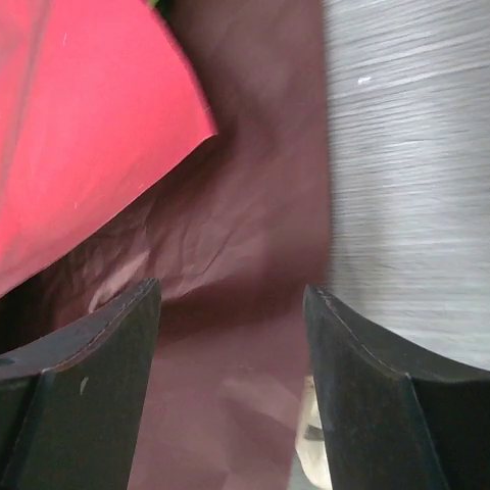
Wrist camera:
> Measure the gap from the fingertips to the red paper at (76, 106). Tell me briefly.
Approximately 15.0 centimeters.
